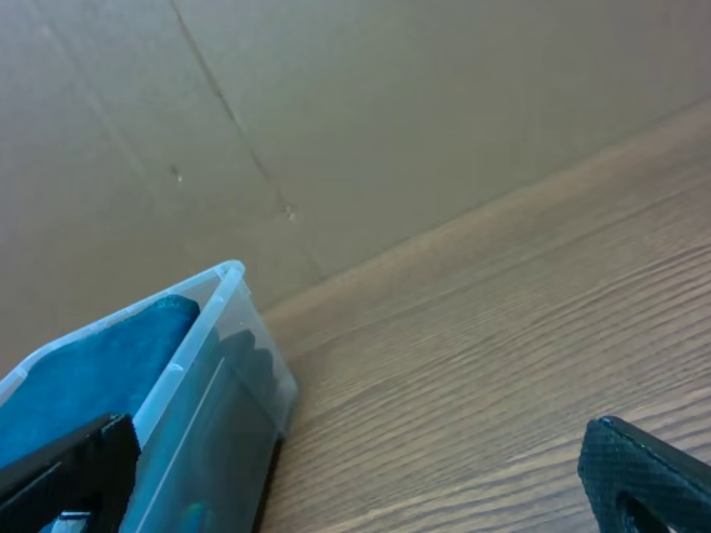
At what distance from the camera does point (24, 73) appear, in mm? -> Approximately 548 millimetres.
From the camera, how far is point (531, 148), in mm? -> That's 595 millimetres.
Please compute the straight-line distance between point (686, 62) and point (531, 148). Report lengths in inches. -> 7.8 inches or so.
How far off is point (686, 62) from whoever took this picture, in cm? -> Its depth is about 55.5 centimetres.
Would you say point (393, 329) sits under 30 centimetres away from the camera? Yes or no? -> No
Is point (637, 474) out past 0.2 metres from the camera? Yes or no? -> No
